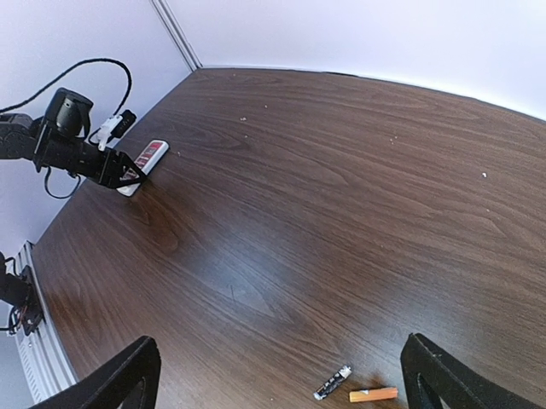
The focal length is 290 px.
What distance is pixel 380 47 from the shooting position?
43.9 centimetres

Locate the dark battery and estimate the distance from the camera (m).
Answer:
[332, 383], 0.227 m

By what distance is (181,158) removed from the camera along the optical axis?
0.520 m

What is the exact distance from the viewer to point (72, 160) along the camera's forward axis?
38.7 centimetres

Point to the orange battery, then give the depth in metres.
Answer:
[373,394], 0.209 metres

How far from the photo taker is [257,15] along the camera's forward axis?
21.29 inches

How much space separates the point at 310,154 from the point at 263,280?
0.194m

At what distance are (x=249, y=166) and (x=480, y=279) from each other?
1.143 ft

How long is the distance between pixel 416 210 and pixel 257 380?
25.5 cm

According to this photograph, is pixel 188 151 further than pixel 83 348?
Yes

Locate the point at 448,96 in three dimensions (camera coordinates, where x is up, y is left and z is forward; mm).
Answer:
(175, -282, 399)

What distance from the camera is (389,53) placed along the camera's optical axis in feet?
1.436

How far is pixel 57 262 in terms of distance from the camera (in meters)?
0.479

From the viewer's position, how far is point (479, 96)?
1.242 feet

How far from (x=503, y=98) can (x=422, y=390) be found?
0.484 meters

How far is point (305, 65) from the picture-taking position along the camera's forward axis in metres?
0.574

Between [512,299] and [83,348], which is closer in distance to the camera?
[512,299]

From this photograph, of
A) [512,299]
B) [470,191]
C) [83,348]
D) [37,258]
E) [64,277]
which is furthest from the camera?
[37,258]

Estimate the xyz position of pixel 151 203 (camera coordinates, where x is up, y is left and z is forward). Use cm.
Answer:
(-0.1, 21.8, 47.1)
